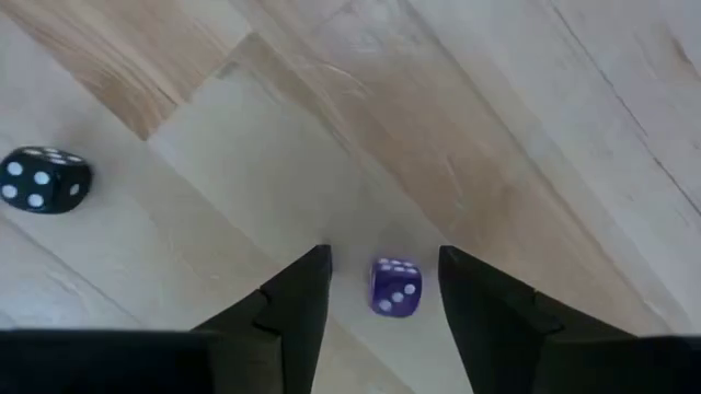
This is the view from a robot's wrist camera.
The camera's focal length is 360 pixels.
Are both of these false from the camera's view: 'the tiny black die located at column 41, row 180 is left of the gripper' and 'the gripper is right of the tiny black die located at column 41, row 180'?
No.
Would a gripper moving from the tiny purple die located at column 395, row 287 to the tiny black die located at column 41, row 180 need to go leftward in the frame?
Yes.
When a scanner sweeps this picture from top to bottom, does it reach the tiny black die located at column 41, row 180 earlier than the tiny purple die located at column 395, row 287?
Yes.
